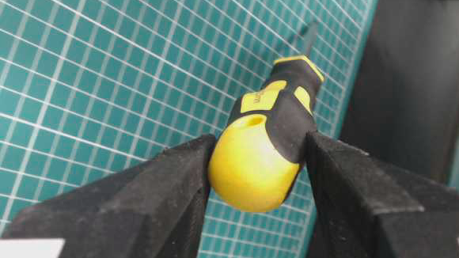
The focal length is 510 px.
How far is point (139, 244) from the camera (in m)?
0.08
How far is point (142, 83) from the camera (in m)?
0.24
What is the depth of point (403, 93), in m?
0.46
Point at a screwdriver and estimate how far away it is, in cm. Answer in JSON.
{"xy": [270, 131], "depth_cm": 14.0}
